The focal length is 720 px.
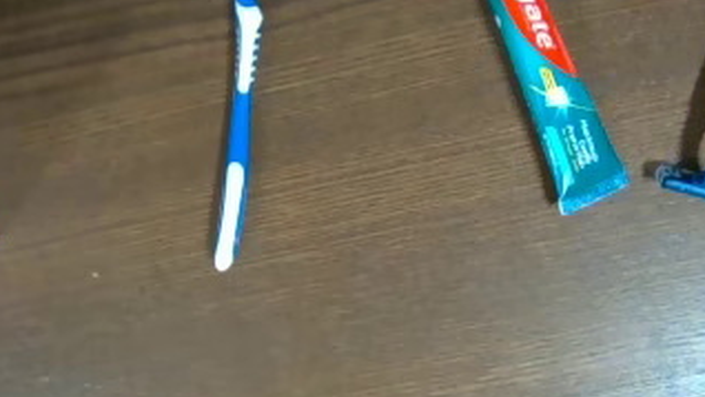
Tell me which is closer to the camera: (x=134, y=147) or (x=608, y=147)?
(x=608, y=147)

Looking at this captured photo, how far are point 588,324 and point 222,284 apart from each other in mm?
171

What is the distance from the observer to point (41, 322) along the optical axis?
350 mm

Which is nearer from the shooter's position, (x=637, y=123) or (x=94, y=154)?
(x=637, y=123)

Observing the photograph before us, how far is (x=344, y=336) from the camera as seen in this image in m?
0.336

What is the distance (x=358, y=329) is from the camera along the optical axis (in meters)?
0.335

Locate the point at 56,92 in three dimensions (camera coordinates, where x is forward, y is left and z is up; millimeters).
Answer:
(342, 136, 49)

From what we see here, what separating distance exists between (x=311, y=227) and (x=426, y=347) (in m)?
0.077

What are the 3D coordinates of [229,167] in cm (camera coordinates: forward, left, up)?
(32.6, 5.4, 1.4)

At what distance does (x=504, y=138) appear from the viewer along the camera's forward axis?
323 millimetres

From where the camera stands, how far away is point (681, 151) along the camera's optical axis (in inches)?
12.43

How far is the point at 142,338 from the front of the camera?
13.60 inches

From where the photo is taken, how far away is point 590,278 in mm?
323

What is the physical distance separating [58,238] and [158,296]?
54 mm

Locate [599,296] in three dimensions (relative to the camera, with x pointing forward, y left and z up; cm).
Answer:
(32.3, -11.4, -4.5)

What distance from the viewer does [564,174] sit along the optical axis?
310 mm

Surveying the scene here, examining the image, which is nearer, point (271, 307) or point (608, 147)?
point (608, 147)

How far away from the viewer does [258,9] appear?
32.2 centimetres

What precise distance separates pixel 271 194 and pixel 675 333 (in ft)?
0.646

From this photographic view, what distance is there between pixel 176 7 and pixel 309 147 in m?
0.087

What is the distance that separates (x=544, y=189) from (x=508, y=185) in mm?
16
